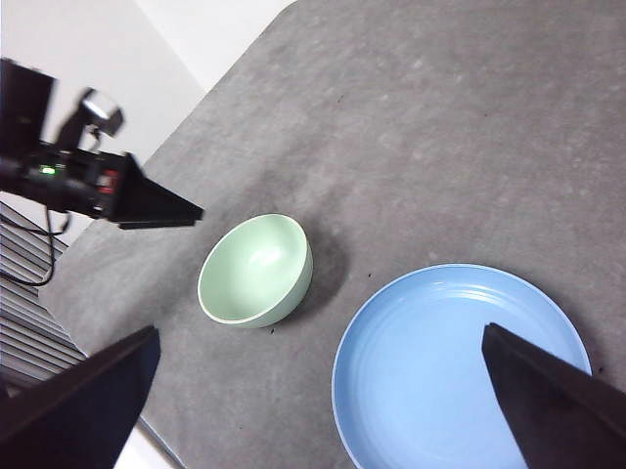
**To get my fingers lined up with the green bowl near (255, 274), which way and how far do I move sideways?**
3.1 in left

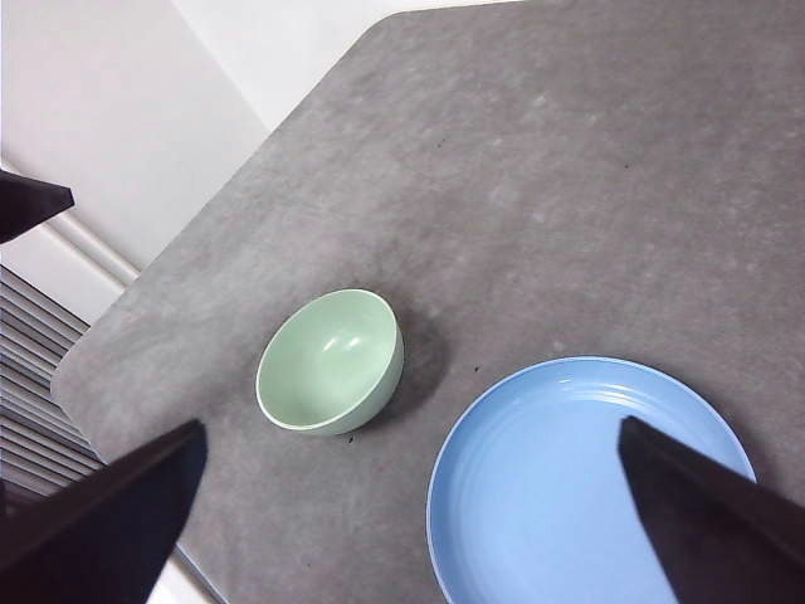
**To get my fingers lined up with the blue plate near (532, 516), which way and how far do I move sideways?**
3.1 in right

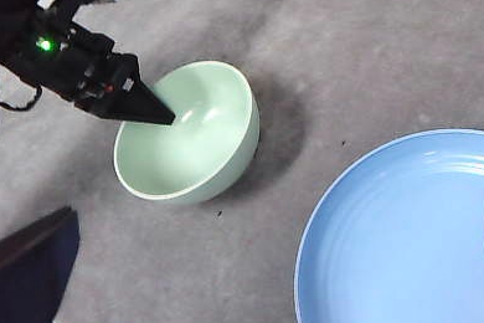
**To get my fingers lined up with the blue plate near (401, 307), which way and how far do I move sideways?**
3.0 in right

